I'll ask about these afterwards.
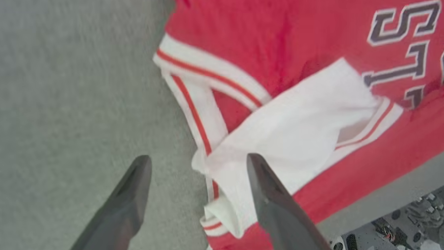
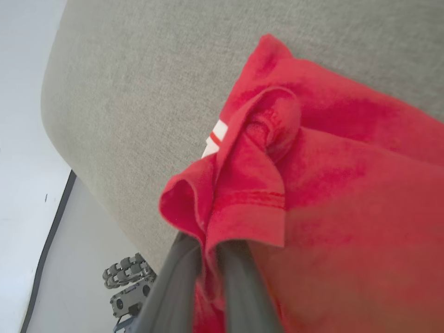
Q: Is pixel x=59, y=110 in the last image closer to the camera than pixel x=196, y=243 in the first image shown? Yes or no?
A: No
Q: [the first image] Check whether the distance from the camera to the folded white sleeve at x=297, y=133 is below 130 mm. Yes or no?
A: No
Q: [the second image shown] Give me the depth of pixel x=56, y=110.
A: 318 mm
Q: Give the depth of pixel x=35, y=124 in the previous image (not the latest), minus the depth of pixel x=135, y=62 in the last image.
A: -78 mm
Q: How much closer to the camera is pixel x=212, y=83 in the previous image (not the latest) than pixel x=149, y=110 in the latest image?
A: 45 mm
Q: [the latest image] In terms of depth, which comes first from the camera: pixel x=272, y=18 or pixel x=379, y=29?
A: Pixel x=379, y=29
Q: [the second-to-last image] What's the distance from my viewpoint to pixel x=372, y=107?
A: 198 mm
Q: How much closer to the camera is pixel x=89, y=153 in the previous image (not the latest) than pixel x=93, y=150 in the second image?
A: 105 mm
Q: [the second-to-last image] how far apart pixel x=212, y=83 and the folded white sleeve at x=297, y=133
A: 74 mm
